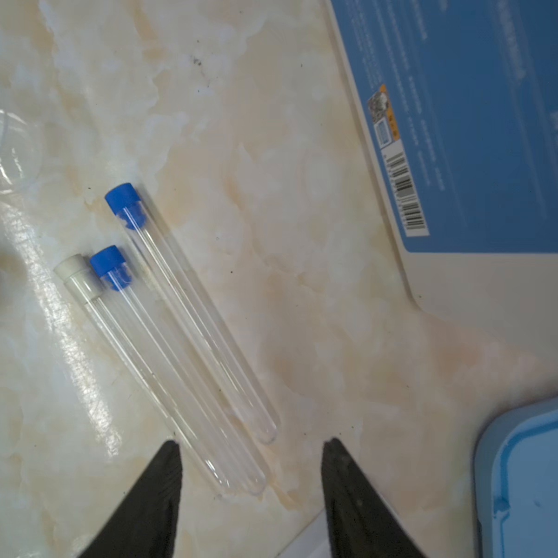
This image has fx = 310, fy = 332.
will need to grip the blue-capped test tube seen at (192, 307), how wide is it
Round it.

Looks like 2 centimetres.

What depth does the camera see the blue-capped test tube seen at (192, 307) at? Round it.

Maybe 18 centimetres.

